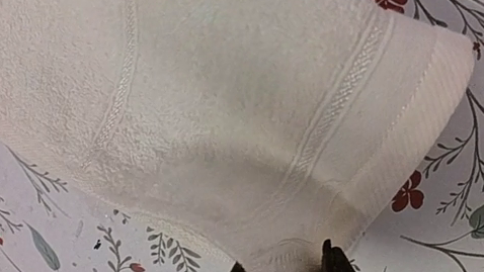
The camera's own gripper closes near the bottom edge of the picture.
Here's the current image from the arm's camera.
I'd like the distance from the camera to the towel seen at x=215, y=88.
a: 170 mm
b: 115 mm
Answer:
b
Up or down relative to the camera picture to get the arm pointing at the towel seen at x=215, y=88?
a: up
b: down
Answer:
a
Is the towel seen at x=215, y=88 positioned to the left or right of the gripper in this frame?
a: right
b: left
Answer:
b
